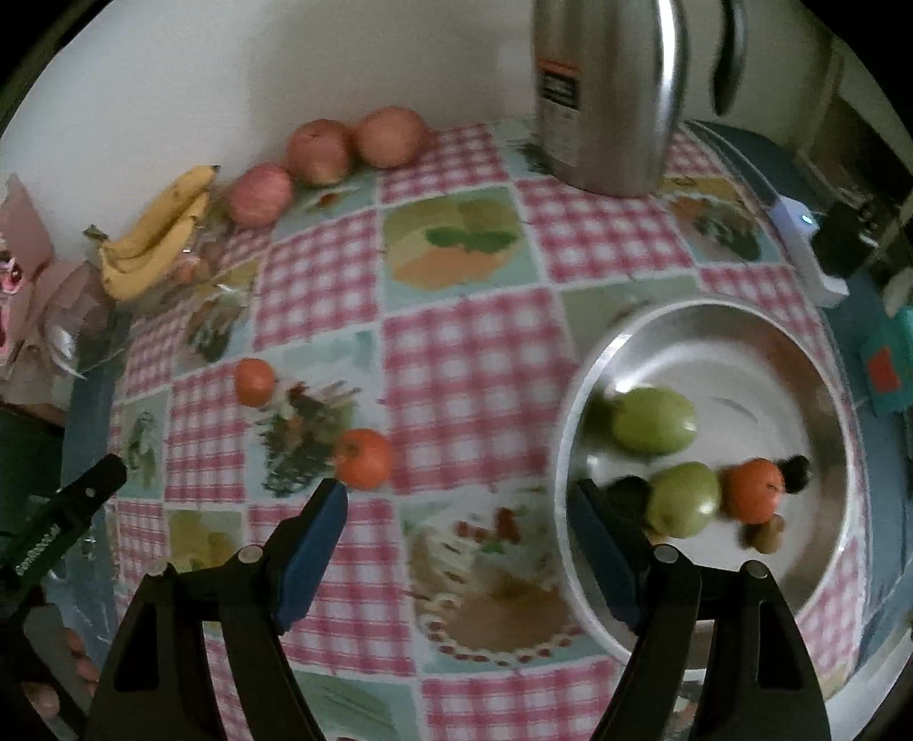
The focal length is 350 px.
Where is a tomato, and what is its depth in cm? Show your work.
Position in the image: (363, 456)
Edges: (363, 428), (363, 489)
Size in pixels = 489 - 428 = 61 px
Physical size ≈ 3.4 cm
Depth = focal length × physical size / size in pixels = 350 × 3.4 / 61 = 19.5 cm
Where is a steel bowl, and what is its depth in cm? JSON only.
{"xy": [743, 394], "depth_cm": 17.9}
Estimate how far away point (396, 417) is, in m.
0.220
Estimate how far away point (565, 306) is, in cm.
22.1
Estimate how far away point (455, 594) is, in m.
0.181
